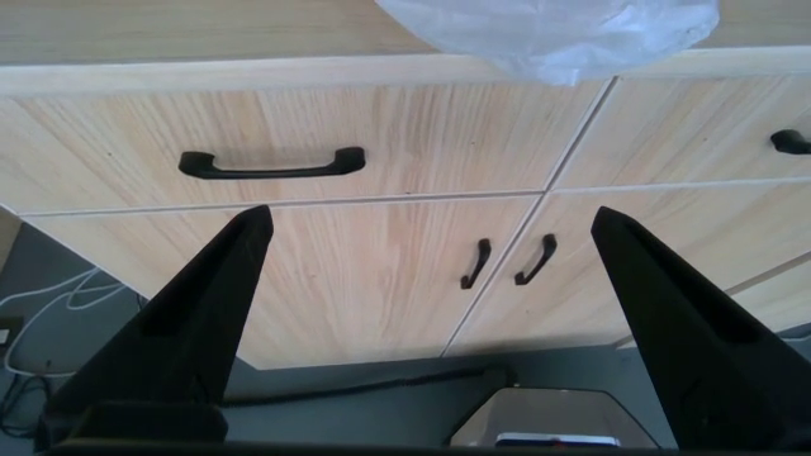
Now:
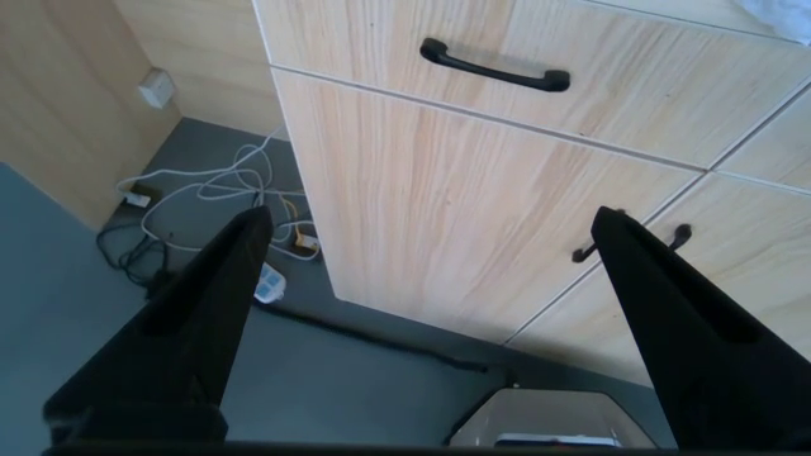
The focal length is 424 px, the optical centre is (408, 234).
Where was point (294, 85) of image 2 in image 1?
[67, 226]
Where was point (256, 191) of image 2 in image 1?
hidden
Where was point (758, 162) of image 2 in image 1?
[586, 174]
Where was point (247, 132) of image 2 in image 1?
hidden
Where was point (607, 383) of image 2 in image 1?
[548, 356]
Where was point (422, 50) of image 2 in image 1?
[185, 172]
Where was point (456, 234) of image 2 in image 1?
[340, 296]
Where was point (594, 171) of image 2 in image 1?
[440, 217]
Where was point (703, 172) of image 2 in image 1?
[542, 194]
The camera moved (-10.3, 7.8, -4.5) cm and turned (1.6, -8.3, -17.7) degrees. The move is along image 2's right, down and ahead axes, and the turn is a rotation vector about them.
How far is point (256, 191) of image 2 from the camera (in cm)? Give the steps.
Match in image 1: hidden, so can't triangulate
Estimated depth ≈ 116.4 cm
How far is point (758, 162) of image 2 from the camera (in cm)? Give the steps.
Match in image 1: (586, 174)
Lens distortion: small
Without the rotation = (586, 174) rotated by (-1.6, 8.3, 17.7) degrees = (671, 253)
Shift in y = 253 - 162 = 91 px
Pixels from centre = 253 - 234 = 19 px
Depth = (focal length · move down - pixels from centre · move ahead) / shift = (424 · 7.8 - 19 · (-4.5)) / 91 = (3307.2 - (-85.5)) / 91 = 3392.7 / 91 = 37.3 cm
